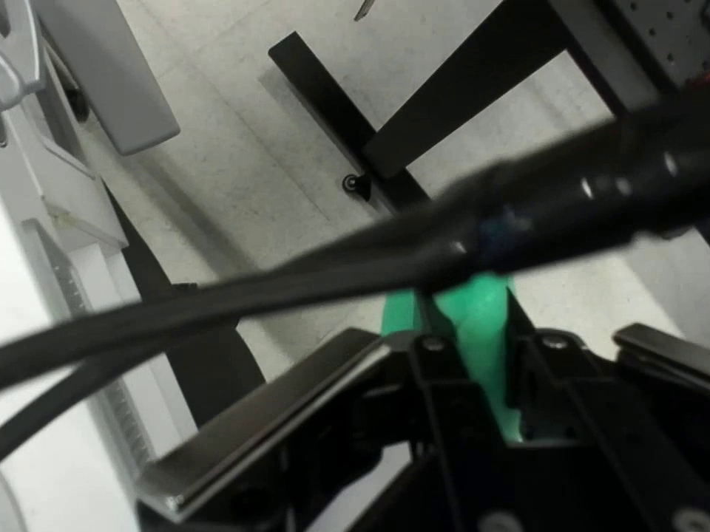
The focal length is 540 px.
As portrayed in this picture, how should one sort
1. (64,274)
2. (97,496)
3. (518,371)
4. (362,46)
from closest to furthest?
(518,371) < (97,496) < (64,274) < (362,46)

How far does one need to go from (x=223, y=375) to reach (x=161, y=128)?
300mm

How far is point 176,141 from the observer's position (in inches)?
42.90

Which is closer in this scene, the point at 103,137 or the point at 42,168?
the point at 42,168

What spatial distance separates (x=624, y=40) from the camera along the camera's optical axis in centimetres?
43.1

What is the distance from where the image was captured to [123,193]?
3.465 ft

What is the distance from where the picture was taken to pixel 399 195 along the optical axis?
1.128 m

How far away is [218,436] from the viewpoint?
9.8cm

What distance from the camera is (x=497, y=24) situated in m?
0.523

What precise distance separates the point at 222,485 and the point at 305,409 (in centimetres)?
2.3

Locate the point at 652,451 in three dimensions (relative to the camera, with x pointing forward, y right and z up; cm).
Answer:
(8.2, 4.6, -2.9)

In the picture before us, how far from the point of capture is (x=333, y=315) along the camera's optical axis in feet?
3.707

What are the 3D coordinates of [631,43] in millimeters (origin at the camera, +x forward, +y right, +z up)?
(428, 222, 179)

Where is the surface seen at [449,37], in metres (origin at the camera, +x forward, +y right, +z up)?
(1.244, 0.218, 0.528)

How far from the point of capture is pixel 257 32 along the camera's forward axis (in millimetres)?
1146

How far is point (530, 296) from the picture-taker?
1.258 metres

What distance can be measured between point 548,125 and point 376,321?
0.656 m

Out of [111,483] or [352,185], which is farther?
[352,185]

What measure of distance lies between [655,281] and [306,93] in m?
0.979

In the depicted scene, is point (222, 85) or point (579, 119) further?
point (579, 119)

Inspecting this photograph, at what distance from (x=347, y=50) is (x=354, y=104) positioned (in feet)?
0.396

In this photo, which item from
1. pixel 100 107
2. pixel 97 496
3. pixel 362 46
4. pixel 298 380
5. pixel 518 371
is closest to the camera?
pixel 298 380

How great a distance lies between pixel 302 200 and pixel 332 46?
1.139 feet
